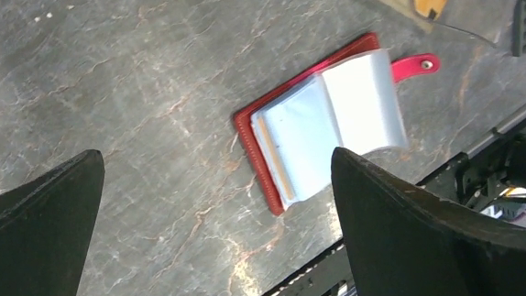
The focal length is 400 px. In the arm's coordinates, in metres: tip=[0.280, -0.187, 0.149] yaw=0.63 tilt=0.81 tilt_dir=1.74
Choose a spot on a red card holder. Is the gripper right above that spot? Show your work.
Red card holder: pixel (367, 42)
Going straight down, the gripper lands at: (130, 101)
Error right in the image ≈ 0.213 m
Error up in the image ≈ 0.038 m
Image right, in the arm's axes = (cos(yaw), sin(yaw)) = (cos(0.63), sin(0.63)) = (0.808, 0.589)
Image up, in the arm's axes = (-sin(yaw), cos(yaw)) = (-0.589, 0.808)
Move = error right * image right + error up * image up = 0.213 * (0.808, 0.589) + 0.038 * (-0.589, 0.808) = (0.150, 0.156) m
New position = tip + move = (0.280, -0.187) + (0.150, 0.156) = (0.430, -0.031) m
Distance to move = sqrt(0.150^2 + 0.156^2) = 0.216 m
Lined up (within 0.02 m)? 0.216 >= 0.02, so no
